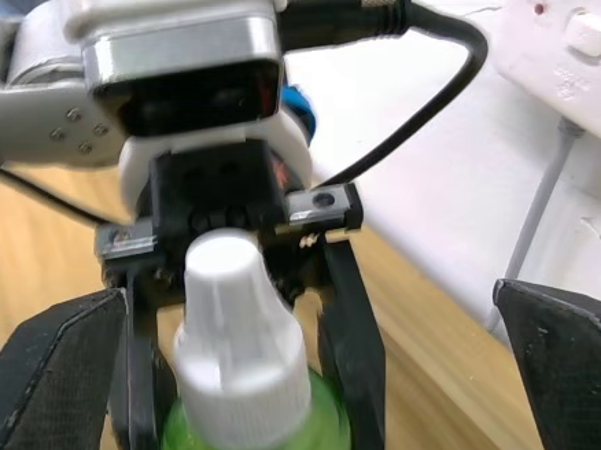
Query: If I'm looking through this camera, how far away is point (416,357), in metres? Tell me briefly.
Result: Seen from the camera, point (416,357) lies at a depth of 0.333 metres.
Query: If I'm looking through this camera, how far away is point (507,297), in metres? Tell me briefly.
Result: Seen from the camera, point (507,297) lies at a depth of 0.103 metres.
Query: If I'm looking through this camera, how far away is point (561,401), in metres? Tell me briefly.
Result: Seen from the camera, point (561,401) lies at a depth of 0.083 metres.
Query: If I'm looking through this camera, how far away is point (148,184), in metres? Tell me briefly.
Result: Seen from the camera, point (148,184) lies at a depth of 0.163 metres.
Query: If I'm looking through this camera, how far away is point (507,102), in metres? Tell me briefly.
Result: Seen from the camera, point (507,102) lies at a depth of 0.304 metres.
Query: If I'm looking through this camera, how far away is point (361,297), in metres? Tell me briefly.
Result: Seen from the camera, point (361,297) lies at a depth of 0.150 metres.
